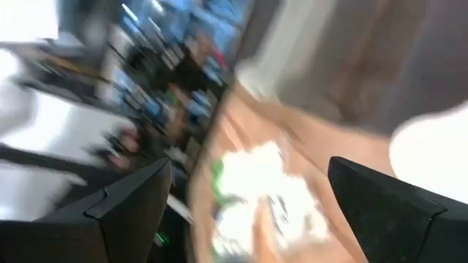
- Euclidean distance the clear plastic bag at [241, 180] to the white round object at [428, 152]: 28.3 centimeters
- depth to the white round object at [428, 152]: 17.7 centimeters
